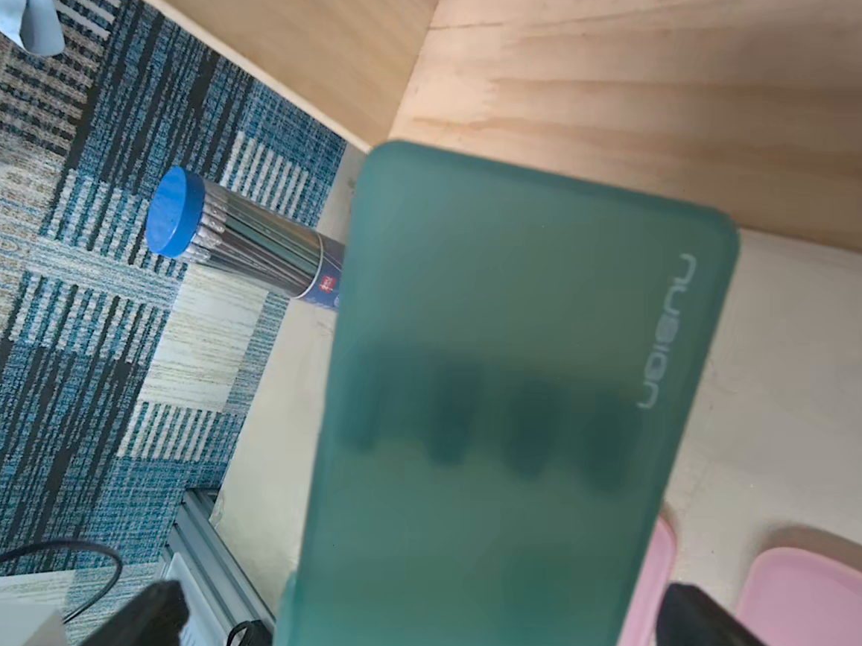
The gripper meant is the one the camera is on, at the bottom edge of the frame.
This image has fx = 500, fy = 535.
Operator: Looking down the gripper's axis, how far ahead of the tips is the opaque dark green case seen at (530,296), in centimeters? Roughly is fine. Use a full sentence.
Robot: The forward offset of the opaque dark green case seen at (530,296) from the gripper's fingertips along the gripper's pointing direction is 2 centimeters.
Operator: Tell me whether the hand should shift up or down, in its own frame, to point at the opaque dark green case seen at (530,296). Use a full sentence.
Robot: For pointing at the opaque dark green case seen at (530,296), the required vertical shift in the gripper frame is up.
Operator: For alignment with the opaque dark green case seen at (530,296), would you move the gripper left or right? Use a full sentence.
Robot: To bring the tool in line with the opaque dark green case seen at (530,296), nudge it right.
